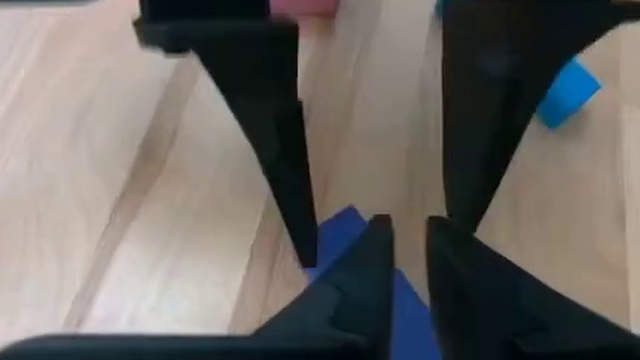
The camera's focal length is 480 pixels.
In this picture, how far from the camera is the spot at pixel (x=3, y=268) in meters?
0.156m
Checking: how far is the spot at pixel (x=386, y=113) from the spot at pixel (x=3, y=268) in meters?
0.138m
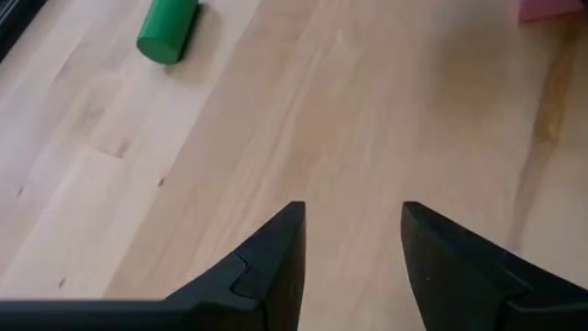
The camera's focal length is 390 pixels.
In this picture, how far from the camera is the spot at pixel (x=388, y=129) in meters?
0.196m
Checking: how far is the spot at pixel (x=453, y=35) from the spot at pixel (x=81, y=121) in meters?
0.274m
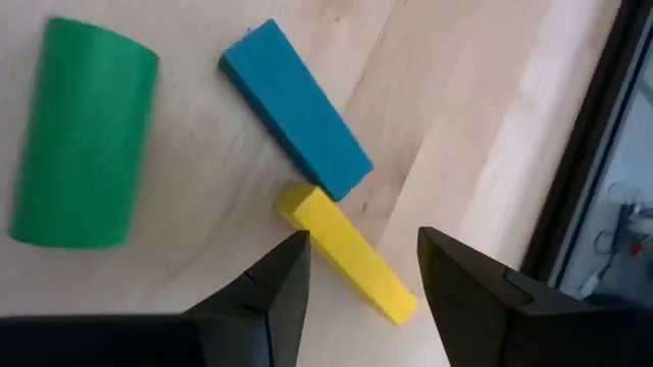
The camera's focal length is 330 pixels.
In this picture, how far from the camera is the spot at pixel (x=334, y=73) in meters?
0.148m
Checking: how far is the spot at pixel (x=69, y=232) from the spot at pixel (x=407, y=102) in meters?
0.145m
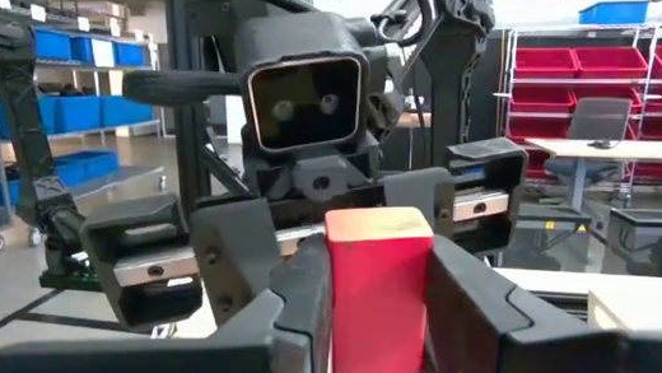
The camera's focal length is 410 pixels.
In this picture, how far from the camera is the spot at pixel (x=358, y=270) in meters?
0.095m
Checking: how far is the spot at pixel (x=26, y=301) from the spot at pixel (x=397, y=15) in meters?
2.890m
